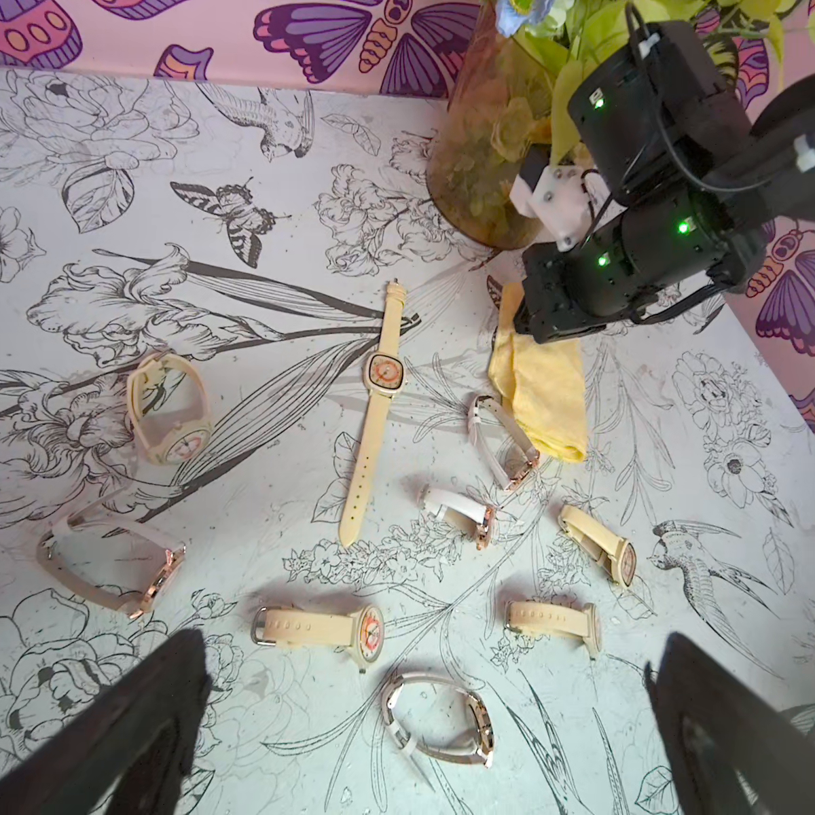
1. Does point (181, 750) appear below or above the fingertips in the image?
below
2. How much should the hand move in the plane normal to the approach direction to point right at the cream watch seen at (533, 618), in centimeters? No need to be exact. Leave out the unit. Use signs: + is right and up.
(+7, -17)
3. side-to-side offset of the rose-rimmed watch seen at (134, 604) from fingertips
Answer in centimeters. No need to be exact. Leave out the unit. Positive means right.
-16
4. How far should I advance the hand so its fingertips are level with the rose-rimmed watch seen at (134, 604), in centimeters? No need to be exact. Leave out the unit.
11
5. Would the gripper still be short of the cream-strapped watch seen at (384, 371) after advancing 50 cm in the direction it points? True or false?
false
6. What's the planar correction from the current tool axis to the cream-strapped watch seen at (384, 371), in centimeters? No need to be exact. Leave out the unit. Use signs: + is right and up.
(-4, -6)
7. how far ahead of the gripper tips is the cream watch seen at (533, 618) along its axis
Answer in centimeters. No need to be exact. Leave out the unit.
15
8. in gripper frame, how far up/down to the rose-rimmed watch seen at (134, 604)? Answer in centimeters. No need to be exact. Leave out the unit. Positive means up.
-12
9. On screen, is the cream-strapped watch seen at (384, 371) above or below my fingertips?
above
